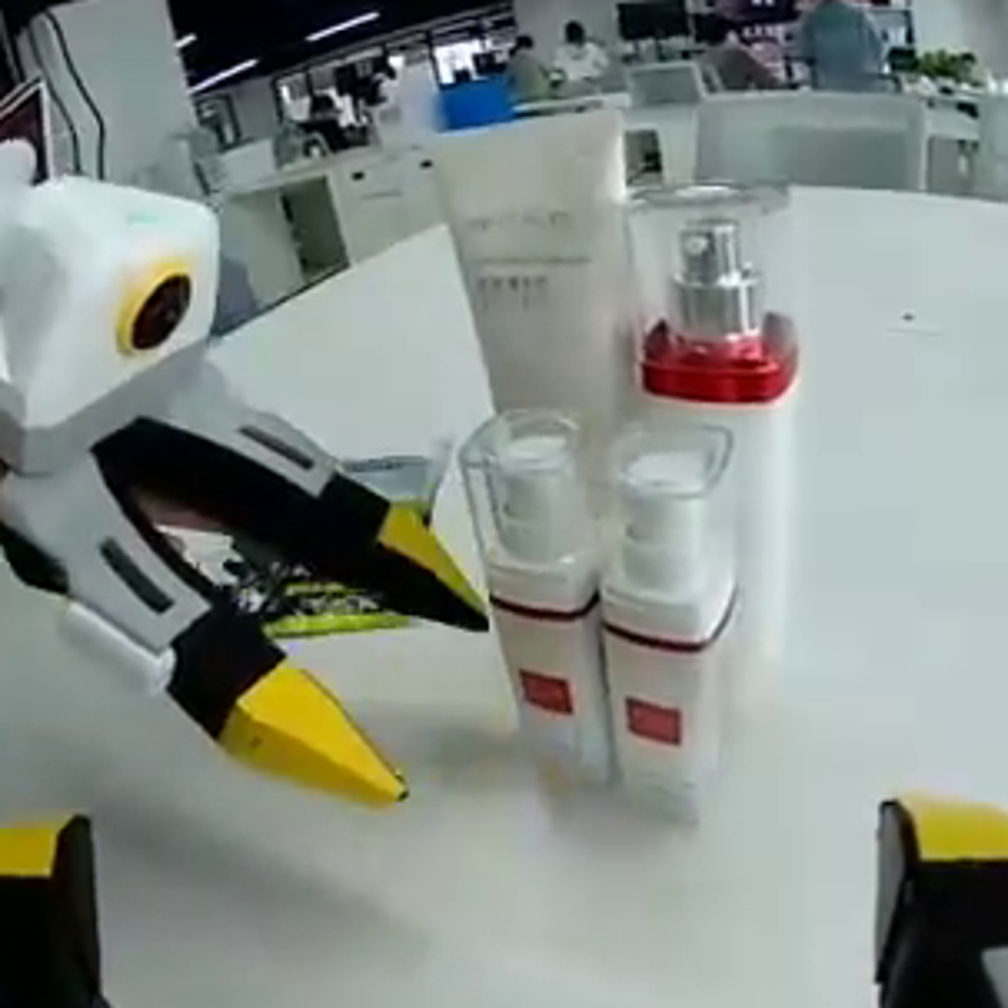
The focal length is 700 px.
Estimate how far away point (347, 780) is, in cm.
15.9
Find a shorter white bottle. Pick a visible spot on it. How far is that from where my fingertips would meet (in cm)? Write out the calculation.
Where the fingertips would meet: at (541, 793), depth ≈ 12.8 cm
Shorter white bottle: at (670, 590), depth ≈ 14.3 cm
Forward = object depth - fingertip depth = 14.3 - 12.8 = 1.5 cm
Right of the fingertips ≈ 2.8 cm
Down from the fingertips ≈ -3.8 cm
Total distance = sqrt(forward^2 + right^2 + down^2) = sqrt(1.5^2 + 2.8^2 + (-3.8)^2) = 5.0 cm
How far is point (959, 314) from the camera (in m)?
0.446
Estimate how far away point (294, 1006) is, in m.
0.161
